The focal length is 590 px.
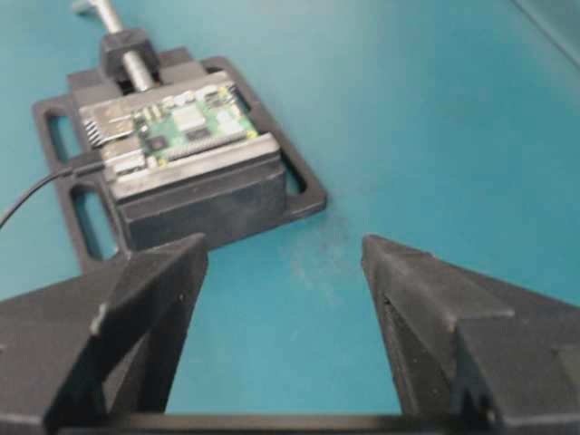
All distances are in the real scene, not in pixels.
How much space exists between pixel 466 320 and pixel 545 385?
0.62 inches

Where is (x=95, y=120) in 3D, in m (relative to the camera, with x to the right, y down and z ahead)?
(-0.116, -0.064, 0.357)

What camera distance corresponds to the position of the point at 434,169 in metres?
0.424

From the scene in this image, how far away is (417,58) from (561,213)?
19.7cm

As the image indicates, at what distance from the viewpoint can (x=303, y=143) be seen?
44.2 cm

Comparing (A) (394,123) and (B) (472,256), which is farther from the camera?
(A) (394,123)

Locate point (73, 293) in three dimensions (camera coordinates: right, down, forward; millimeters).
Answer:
(-33, 11, 91)

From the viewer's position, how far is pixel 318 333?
33.5 cm

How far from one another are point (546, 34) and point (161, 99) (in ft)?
1.213

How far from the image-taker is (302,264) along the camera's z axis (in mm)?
367

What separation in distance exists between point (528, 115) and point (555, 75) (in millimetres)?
67

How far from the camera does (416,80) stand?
0.495m

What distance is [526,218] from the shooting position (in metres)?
0.392

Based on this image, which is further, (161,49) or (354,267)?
(161,49)

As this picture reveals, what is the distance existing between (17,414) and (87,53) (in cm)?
51.3

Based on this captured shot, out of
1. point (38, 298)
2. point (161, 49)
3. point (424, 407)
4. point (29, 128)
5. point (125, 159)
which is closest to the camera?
point (38, 298)

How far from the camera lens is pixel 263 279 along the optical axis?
360mm

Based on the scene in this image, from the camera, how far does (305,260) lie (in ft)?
1.212

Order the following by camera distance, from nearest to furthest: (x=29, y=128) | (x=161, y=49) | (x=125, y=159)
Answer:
(x=125, y=159)
(x=29, y=128)
(x=161, y=49)

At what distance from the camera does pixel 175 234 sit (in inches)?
13.73

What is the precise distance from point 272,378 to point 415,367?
20.5cm

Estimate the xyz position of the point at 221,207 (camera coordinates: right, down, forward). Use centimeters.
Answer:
(-3.9, -1.1, 34.9)

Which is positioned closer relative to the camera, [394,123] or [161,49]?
[394,123]
